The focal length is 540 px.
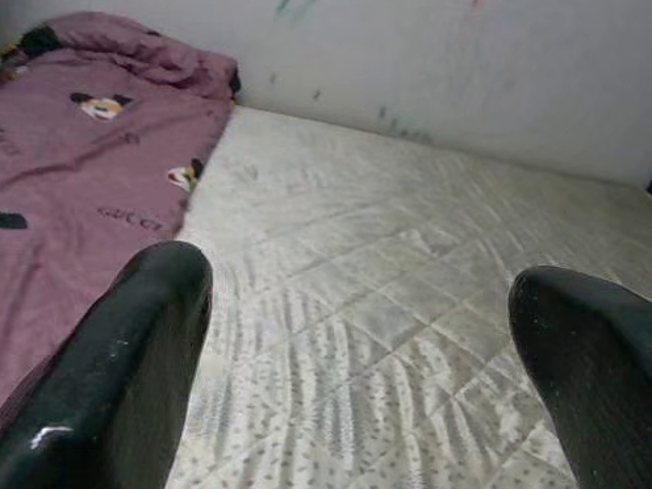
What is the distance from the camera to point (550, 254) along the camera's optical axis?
1.061 meters

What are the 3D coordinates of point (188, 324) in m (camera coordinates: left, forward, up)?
(0.023, 0.089, -0.013)

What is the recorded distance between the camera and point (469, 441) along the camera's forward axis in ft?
1.958

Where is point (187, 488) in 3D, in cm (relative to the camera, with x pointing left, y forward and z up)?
(12.5, 47.7, -21.9)

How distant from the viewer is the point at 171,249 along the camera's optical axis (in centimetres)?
9.5

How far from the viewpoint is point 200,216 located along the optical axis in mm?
867

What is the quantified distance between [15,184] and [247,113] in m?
0.639

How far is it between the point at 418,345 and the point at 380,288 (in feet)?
0.402

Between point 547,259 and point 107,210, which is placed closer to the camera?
point 107,210

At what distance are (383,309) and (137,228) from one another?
1.226 ft

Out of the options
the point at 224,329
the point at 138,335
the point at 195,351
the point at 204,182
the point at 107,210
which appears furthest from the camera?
the point at 204,182

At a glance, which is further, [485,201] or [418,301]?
[485,201]

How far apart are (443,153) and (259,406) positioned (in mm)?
1030

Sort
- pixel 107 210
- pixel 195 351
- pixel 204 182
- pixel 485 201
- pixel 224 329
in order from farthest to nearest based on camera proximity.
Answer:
pixel 485 201 → pixel 204 182 → pixel 107 210 → pixel 224 329 → pixel 195 351

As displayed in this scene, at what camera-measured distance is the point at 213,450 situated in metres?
0.515

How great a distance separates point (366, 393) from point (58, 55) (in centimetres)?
103.4

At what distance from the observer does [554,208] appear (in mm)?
1282

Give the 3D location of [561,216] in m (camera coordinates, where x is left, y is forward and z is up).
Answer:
(-0.557, 1.253, 0.067)

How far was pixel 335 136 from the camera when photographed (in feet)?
4.367

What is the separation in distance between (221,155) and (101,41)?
0.422 m

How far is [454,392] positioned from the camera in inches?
25.97

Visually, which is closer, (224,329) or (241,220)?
(224,329)

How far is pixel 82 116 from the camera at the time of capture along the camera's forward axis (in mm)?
1009
